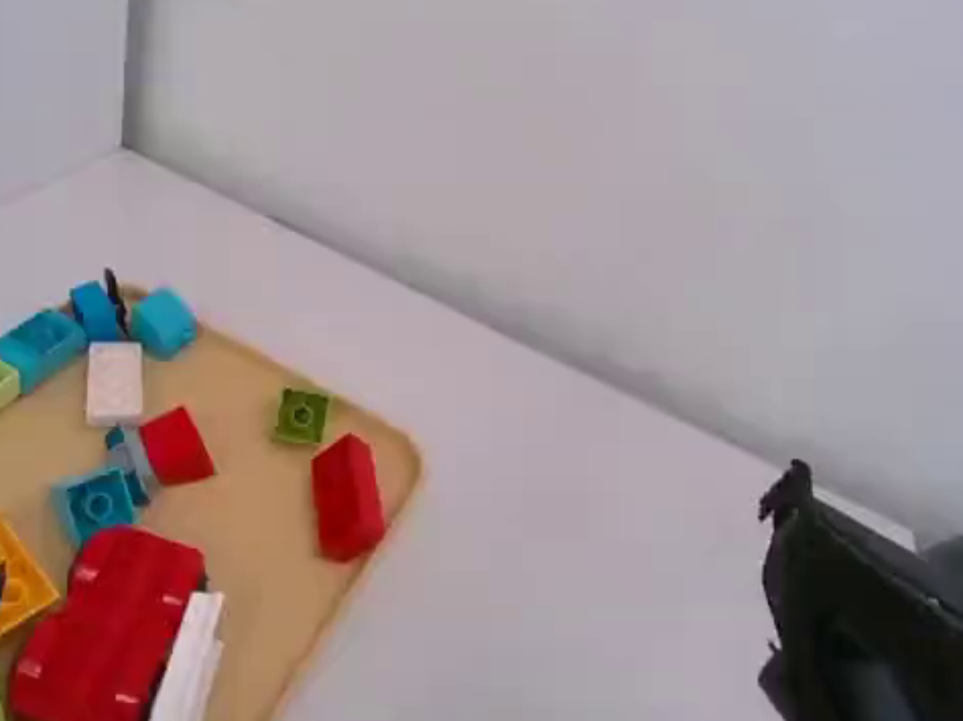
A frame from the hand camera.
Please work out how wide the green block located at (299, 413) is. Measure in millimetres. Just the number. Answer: 32
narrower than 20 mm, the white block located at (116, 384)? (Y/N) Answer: N.
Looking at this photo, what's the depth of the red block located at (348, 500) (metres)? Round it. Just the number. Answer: 0.44
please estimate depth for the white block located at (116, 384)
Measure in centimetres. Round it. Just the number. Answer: 49
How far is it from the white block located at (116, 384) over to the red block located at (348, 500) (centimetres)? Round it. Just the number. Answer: 16
